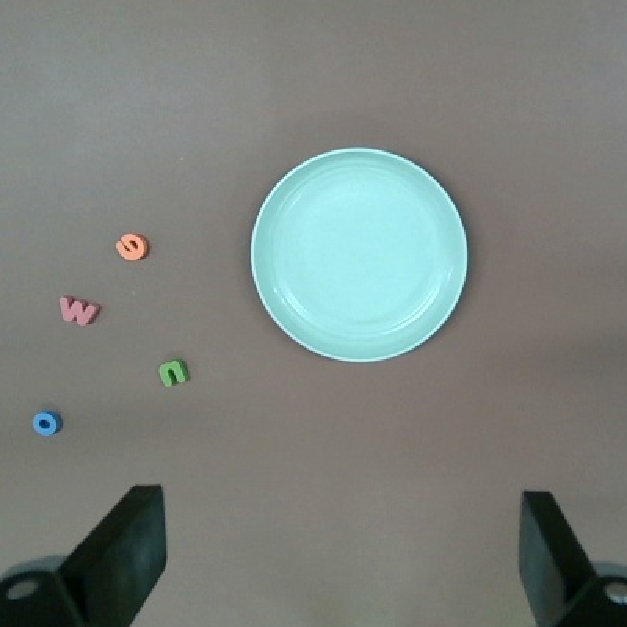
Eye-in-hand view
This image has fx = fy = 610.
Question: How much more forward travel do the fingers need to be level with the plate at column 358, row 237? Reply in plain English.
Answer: About 41.6 centimetres, forward only.

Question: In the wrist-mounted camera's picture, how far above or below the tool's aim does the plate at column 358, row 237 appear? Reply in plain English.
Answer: That's 5.5 centimetres up, gripper frame.

